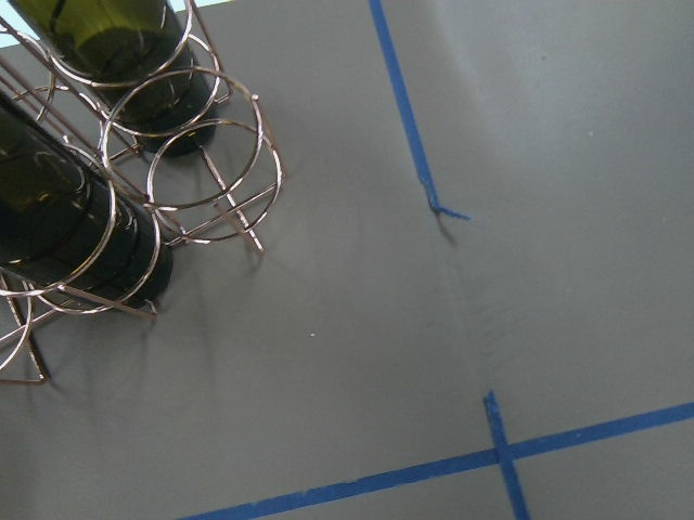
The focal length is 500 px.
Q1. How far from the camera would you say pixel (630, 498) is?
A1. about 323 millimeters

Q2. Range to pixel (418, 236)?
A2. about 372 millimeters

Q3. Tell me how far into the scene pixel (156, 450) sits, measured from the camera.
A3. about 340 millimeters

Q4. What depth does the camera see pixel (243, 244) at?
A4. about 375 millimeters

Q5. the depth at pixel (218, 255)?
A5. about 374 millimeters

